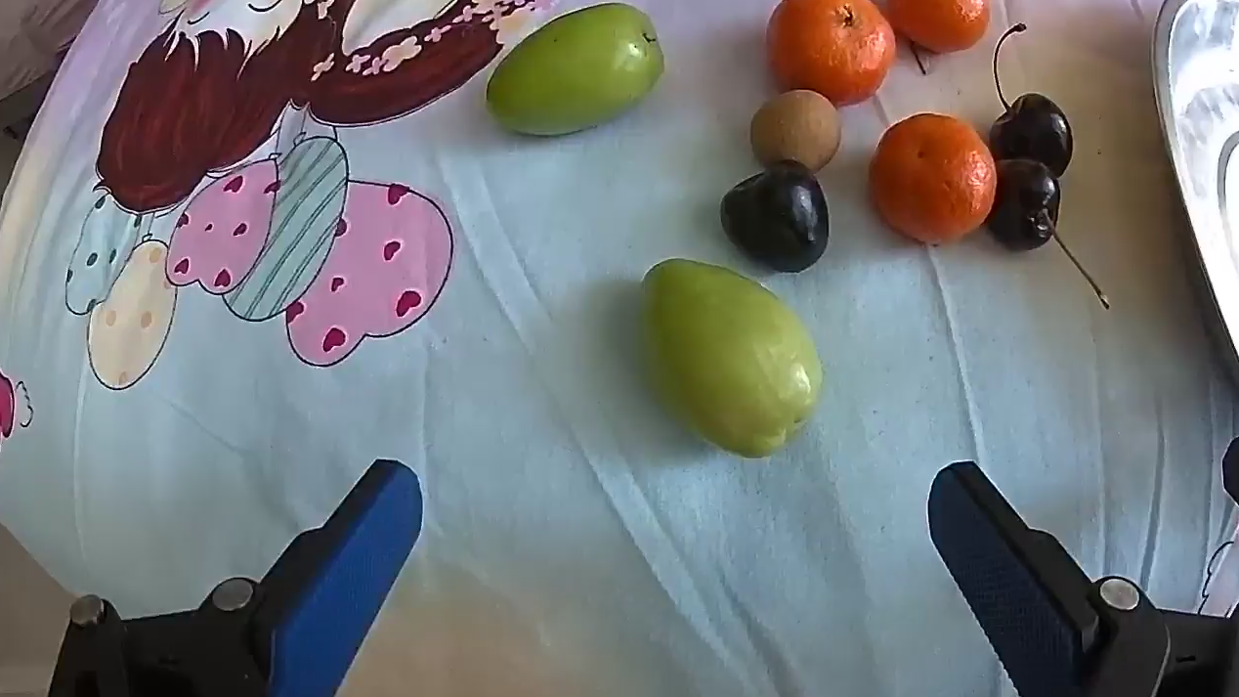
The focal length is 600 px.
### Which is longer, physically speaking: the green fruit at 732,362 or the dark plum-like fruit at 775,216?
the green fruit

### Toward which side of the frame must the brown round fruit at 797,123 be moved to get to the cartoon-print cloth at 276,260? Say left or right.
left

### To get the dark plum-like fruit at 775,216 over to the cartoon-print cloth at 276,260, would it have to go right or left in the image?
left

### Assess: is the brown round fruit at 797,123 too wide for a finger spread of 5.9 centimeters? Answer yes or no.
no

### For moving the brown round fruit at 797,123 to the cartoon-print cloth at 276,260, state the direction in the image: up or down.
down

